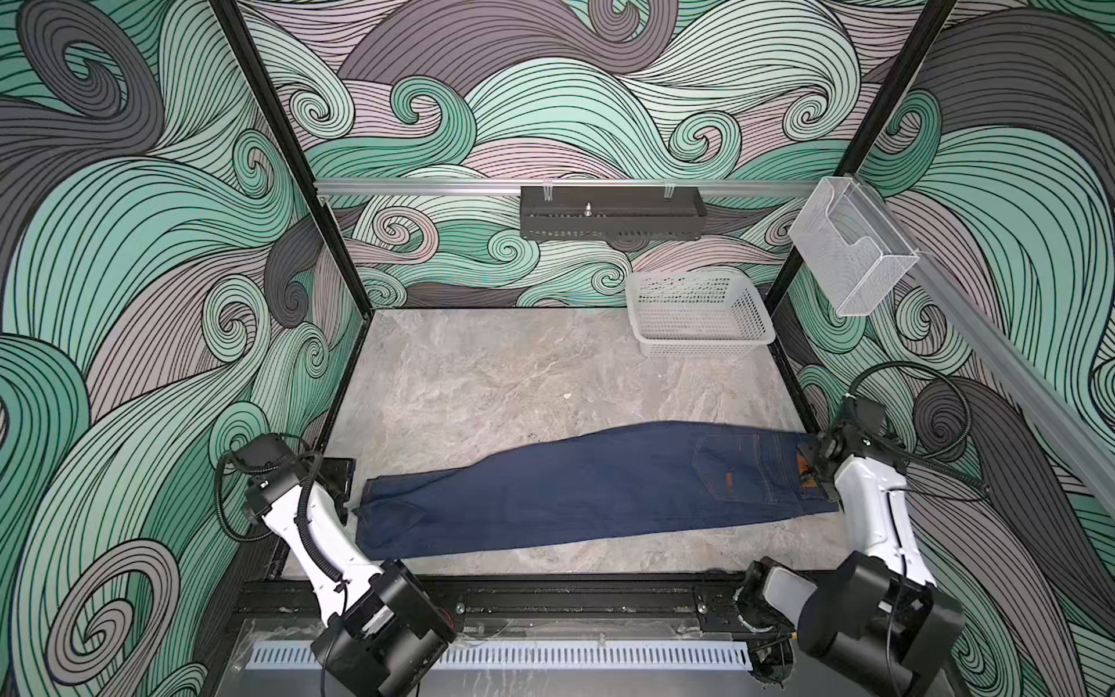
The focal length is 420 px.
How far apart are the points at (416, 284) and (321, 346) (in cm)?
30.4
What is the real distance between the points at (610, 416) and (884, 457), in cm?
54.3
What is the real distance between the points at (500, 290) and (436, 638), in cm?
93.3
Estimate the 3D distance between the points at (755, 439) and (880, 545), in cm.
50.4
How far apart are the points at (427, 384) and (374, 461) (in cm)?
22.4
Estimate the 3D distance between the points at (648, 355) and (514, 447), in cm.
43.3
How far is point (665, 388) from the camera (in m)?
1.07
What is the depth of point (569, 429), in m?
0.99
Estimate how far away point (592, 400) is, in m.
1.05
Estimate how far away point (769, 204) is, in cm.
104.3
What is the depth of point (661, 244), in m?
1.14
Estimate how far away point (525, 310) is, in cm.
128.4
